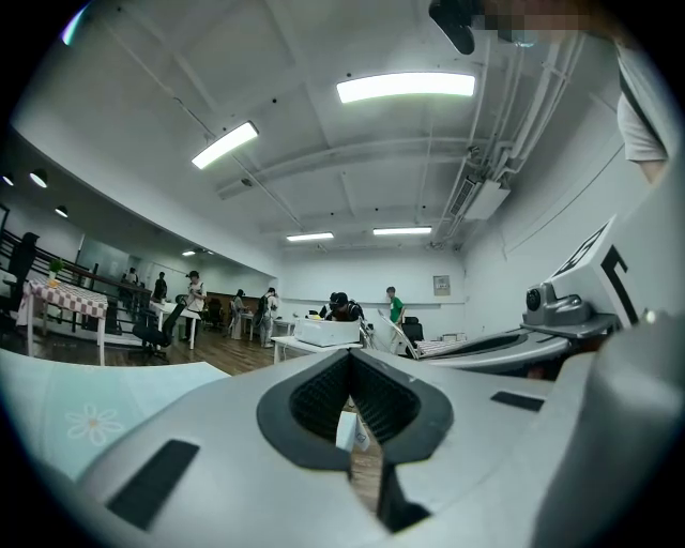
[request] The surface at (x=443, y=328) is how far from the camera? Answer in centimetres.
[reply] 359.2cm, roughly.
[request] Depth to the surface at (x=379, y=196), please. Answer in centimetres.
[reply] Looks like 301.0cm.
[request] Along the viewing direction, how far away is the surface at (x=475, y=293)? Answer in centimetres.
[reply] Roughly 311.5cm from the viewpoint.
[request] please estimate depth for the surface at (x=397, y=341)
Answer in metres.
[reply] Estimated at 3.548m.
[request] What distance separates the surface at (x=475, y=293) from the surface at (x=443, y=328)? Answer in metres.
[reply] That's roughly 1.160m.
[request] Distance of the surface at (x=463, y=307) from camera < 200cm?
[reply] No
